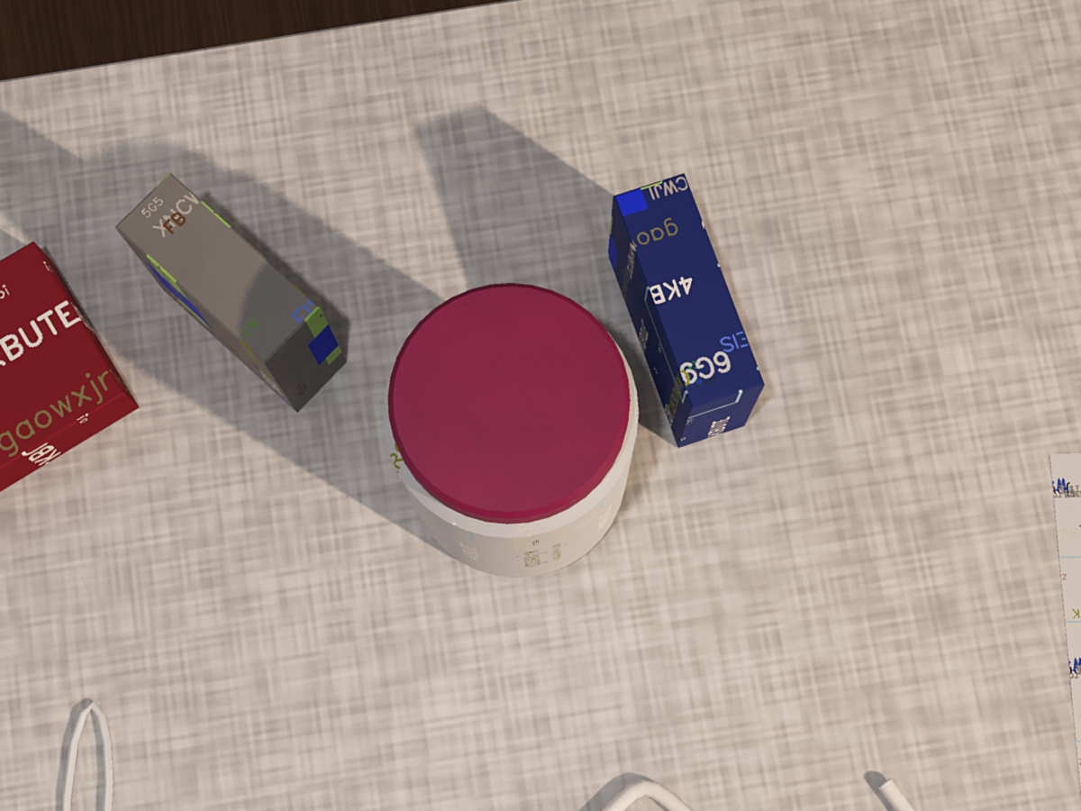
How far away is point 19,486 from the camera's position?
680mm

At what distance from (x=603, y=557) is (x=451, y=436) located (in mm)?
141

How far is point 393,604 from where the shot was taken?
667 millimetres

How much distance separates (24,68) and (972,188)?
125.0 centimetres

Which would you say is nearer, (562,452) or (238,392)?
(562,452)

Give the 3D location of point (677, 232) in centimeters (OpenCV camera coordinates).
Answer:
(5.2, -6.6, 62.7)

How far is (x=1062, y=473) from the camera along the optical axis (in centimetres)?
67.6

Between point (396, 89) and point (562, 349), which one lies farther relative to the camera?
point (396, 89)

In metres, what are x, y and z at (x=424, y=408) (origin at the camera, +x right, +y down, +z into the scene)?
(-0.039, 0.001, 0.553)

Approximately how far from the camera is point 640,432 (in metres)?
0.682

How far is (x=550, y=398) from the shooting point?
554 mm

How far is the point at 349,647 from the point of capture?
2.175 ft

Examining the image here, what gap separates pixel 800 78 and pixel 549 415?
24.8 centimetres

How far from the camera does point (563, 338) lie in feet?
1.833

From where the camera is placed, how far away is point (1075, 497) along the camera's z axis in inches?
26.53

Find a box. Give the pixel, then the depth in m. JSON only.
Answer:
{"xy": [682, 311], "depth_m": 0.620}

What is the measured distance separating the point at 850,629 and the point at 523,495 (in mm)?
185

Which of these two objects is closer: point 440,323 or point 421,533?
point 440,323
